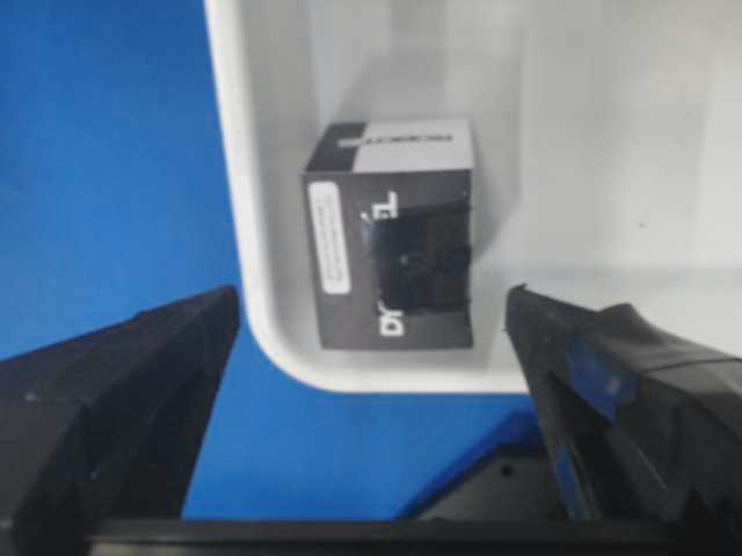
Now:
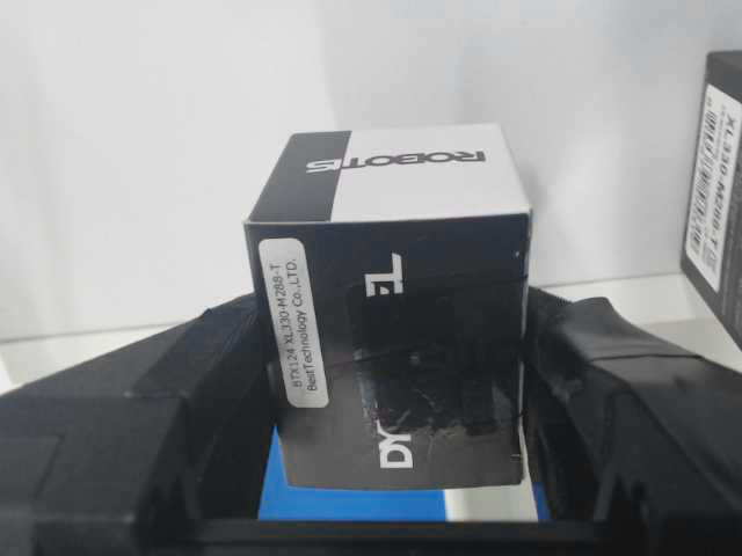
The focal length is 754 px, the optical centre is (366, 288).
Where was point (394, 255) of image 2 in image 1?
moved
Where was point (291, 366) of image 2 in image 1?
moved
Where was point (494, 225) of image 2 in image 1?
moved
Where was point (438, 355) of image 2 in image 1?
moved
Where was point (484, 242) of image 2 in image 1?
moved
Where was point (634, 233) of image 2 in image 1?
out of view
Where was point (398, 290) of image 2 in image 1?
moved
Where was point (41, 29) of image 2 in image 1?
out of view
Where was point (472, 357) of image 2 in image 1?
moved
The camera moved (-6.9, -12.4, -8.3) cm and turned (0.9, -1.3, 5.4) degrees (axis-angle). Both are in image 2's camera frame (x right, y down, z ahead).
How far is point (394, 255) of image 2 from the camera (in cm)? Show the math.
Match in image 1: it moved, so can't triangulate
Depth ≈ 12.1 cm
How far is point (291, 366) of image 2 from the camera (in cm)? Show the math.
Match in image 1: it moved, so can't triangulate
Depth ≈ 13.5 cm
